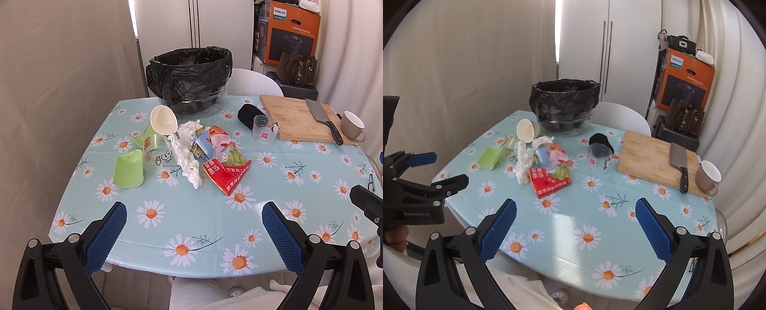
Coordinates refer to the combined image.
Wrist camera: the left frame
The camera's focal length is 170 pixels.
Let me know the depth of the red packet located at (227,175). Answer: Maybe 35.4 centimetres.
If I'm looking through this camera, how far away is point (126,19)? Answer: Roughly 90.8 centimetres from the viewpoint.
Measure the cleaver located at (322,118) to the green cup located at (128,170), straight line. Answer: Roughly 65.6 centimetres.
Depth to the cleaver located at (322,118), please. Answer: The depth is 47.0 centimetres.
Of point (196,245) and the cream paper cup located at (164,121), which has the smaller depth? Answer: point (196,245)
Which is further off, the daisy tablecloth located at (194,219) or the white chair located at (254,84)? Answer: I think the white chair.
